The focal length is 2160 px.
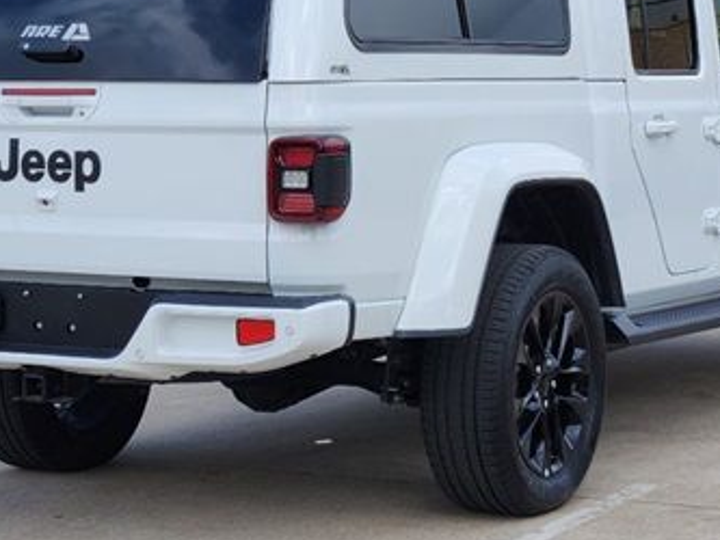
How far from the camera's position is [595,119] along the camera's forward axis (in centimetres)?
767

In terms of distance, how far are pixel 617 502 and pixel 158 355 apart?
1835 mm

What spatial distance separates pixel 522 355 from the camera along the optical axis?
23.0 feet

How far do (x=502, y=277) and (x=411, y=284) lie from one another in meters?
0.44

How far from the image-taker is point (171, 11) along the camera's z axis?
261 inches

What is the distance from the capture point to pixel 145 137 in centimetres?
659

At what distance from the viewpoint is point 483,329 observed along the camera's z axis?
6838 mm

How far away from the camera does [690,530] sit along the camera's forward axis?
6.94m

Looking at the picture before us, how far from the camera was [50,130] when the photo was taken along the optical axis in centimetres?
676

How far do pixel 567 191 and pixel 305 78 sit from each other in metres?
1.45

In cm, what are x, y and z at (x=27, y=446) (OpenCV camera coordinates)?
(-121, 64, 787)

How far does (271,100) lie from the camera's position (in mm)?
6376

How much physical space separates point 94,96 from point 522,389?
1686mm

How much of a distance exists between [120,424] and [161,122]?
195 cm

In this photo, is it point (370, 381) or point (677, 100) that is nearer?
point (370, 381)

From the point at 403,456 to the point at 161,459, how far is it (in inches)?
36.8

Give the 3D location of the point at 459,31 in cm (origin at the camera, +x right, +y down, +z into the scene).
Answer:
(33, -79, 713)

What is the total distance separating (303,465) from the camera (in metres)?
8.17

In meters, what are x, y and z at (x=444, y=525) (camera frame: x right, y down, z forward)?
(0.27, 0.83, 7.07)

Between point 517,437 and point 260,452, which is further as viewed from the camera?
point 260,452

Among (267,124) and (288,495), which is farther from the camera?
(288,495)
